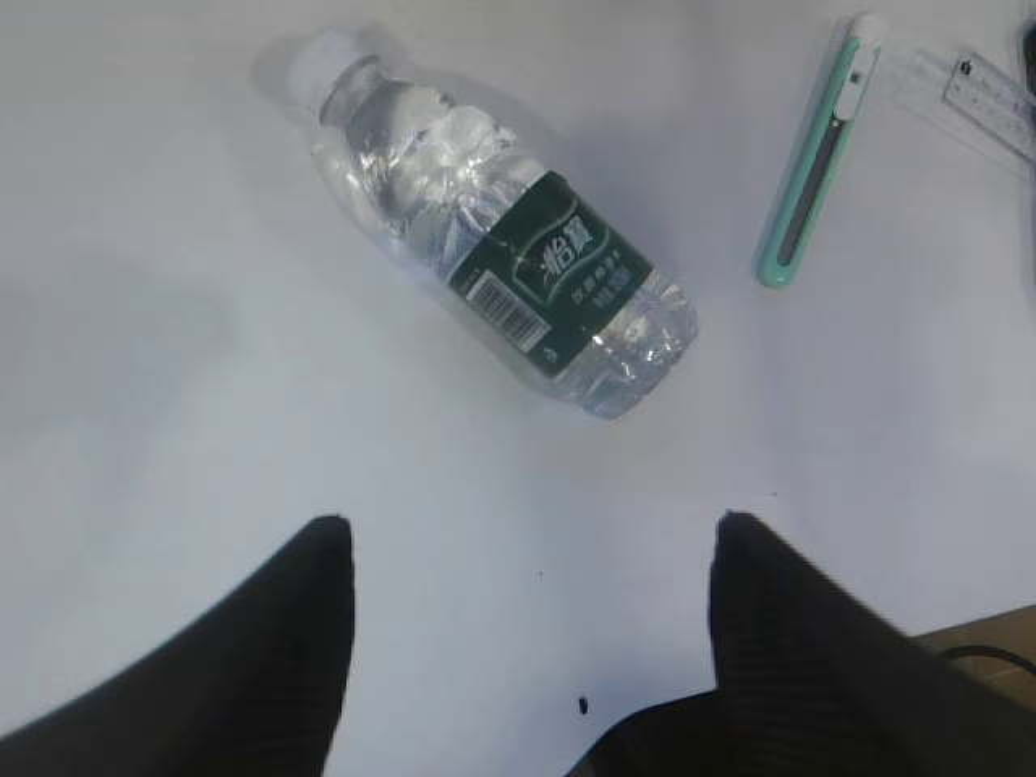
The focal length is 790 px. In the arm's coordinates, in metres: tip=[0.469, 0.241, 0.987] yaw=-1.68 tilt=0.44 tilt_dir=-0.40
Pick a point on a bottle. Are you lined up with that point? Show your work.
Bottle: at (441, 185)
Going straight down, the gripper lands at: (458, 462)
Offset right in the picture ≈ -0.009 m
Offset up in the picture ≈ 0.104 m
Picture right, in the arm's axes = (cos(yaw), sin(yaw)) = (cos(-1.68), sin(-1.68)) = (-0.109, -0.994)
Picture up, in the arm's axes = (-sin(yaw), cos(yaw)) = (0.994, -0.109)
Move = offset right · picture right + offset up · picture up = -0.009 · (-0.109, -0.994) + 0.104 · (0.994, -0.109) = (0.104, -0.002) m
New position = tip + move = (0.469, 0.241) + (0.104, -0.002) = (0.573, 0.239) m
Length of the move = √(0.104² + (-0.002)²) = 0.104 m
Lined up (within 0.02 m)? 0.104 ≥ 0.02, so no
